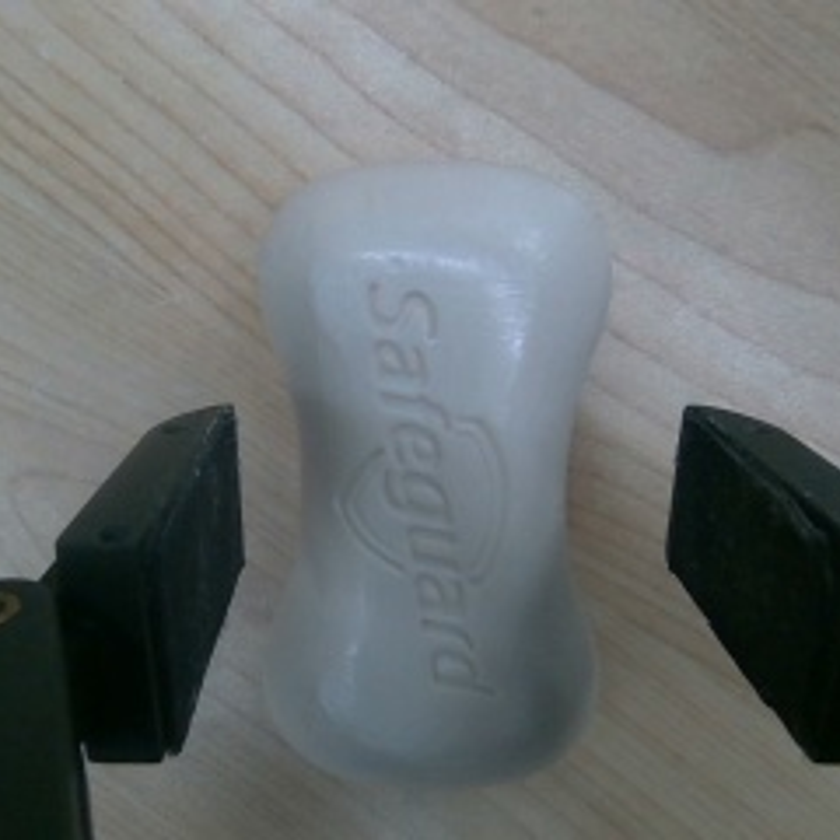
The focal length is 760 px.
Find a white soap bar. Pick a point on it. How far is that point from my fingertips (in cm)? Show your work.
Where the fingertips would meet: at (457, 463), depth ~ 11.2 cm
White soap bar: at (432, 264), depth ~ 8.1 cm
Ahead = object depth - fingertip depth = 8.1 - 11.2 = -3.1 cm
Right of the fingertips ~ -0.5 cm
Down from the fingertips ~ -2.3 cm
Distance = sqrt(ahead**2 + right**2 + down**2) = sqrt((-3.1)**2 + (-0.5)**2 + (-2.3)**2) = 3.9 cm
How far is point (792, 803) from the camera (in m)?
0.134
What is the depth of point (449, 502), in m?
0.084
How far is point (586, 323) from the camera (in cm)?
8.7
